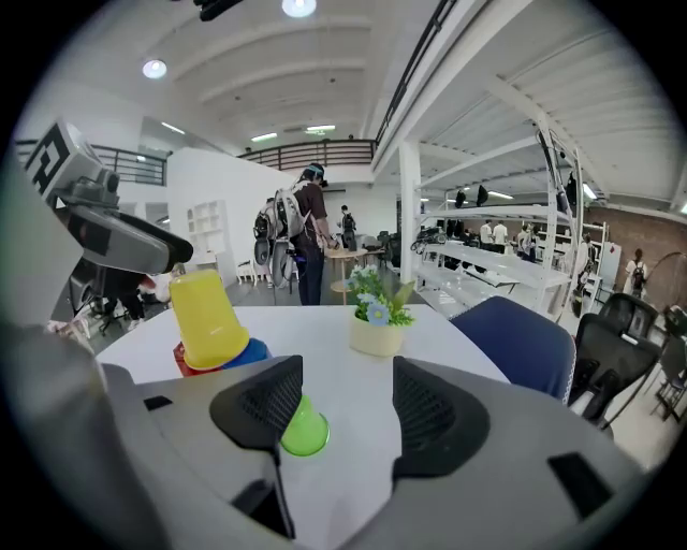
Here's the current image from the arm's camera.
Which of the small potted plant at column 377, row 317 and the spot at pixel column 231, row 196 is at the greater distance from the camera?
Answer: The spot at pixel column 231, row 196
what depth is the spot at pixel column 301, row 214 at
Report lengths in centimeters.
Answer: 138 centimetres
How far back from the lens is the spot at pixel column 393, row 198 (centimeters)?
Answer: 553 centimetres
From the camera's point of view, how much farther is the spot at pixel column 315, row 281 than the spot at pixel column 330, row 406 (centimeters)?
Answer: 136 centimetres
